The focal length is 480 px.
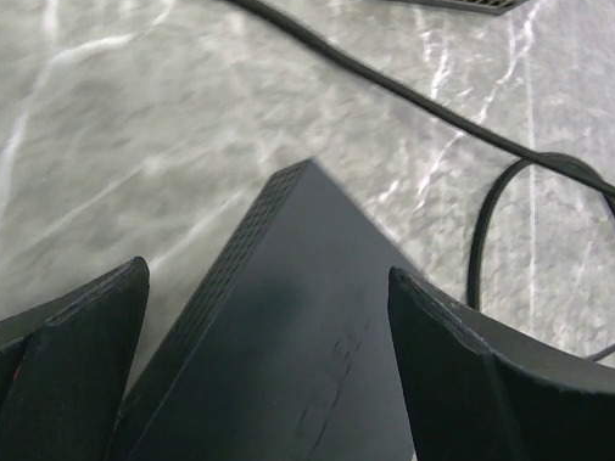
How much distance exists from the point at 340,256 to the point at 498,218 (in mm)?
158

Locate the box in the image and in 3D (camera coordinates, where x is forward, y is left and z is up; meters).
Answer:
(286, 337), at (0.155, 0.007, -0.035)

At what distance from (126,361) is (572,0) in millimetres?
490

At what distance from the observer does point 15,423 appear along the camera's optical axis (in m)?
0.077

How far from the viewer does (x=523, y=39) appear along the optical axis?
0.357m

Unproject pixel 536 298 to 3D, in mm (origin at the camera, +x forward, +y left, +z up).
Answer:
(306, -143, -43)

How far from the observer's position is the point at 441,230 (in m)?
0.256

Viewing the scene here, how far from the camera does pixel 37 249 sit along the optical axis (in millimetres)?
134

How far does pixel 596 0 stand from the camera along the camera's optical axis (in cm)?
47.7

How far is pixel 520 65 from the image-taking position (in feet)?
1.140

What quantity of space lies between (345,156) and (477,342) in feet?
0.467

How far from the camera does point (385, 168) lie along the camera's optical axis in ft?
0.773

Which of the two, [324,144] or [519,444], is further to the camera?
[324,144]

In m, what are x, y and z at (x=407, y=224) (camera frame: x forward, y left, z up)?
(0.239, -0.049, 0.003)

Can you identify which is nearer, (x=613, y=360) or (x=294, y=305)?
(x=294, y=305)

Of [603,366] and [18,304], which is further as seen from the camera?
[18,304]

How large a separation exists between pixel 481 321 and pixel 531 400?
37 millimetres

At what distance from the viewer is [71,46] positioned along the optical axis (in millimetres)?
149
